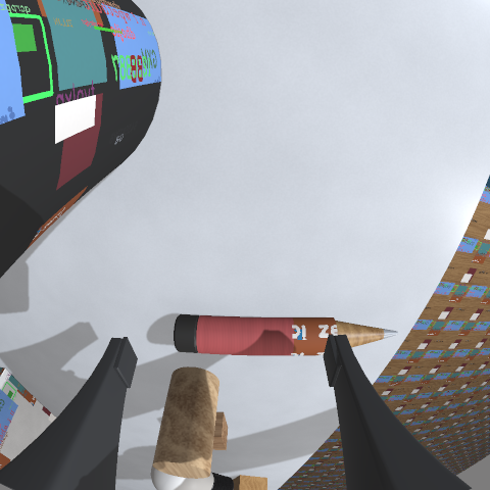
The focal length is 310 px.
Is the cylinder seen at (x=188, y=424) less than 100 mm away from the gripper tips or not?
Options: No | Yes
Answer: Yes
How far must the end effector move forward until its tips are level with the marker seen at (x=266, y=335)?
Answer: 1.6 cm.
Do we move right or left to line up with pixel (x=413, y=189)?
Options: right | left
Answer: right
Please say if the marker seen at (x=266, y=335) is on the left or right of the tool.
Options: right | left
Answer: right
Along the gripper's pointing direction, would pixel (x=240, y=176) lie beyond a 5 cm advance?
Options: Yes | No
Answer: No
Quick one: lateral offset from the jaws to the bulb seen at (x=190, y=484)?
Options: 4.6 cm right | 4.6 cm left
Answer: 4.6 cm left
